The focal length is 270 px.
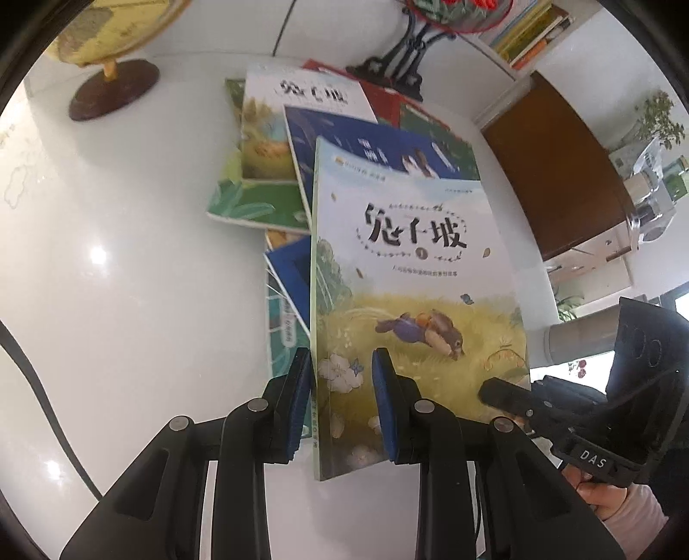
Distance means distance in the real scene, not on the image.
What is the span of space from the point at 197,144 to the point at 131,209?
0.093 m

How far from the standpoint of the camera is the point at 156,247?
16.4 cm

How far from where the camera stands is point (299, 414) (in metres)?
0.082

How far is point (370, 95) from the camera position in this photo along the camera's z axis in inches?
12.77

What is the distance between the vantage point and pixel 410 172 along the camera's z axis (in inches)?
9.97

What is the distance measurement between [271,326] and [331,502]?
0.146 m

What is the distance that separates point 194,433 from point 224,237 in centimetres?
15.9

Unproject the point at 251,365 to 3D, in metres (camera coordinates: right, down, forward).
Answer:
(-0.063, 0.053, 0.170)

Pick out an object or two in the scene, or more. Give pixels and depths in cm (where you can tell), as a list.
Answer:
- black ornate stand (405, 64): 33.6 cm
- rabbit picture book (413, 267): 20.9 cm
- brown cabinet (560, 172)

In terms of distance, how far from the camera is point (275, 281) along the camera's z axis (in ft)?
0.592

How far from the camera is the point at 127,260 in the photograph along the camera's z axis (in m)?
0.151

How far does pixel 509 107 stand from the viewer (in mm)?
435

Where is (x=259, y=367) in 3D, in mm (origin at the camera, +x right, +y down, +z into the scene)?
(-57, 55, 172)

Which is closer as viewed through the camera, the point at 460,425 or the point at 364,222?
the point at 460,425

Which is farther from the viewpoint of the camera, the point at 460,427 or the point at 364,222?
the point at 364,222

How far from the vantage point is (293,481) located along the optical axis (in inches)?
5.95

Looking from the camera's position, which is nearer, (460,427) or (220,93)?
(460,427)

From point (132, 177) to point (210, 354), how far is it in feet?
0.578
